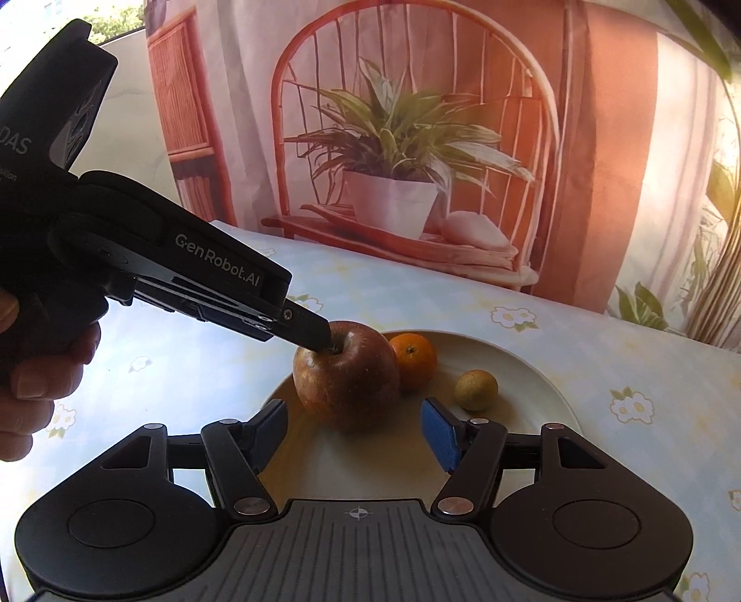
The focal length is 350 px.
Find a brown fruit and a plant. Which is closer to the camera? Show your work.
Brown fruit: at (346, 385), depth: about 17.8 cm
Plant: at (417, 136), depth: about 37.3 cm
Compare the depths: 17.8 < 37.3
Closer: brown fruit
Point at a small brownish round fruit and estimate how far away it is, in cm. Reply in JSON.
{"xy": [477, 389], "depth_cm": 20.3}
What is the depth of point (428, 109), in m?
0.343
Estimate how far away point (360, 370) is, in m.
0.180
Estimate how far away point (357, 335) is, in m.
0.191
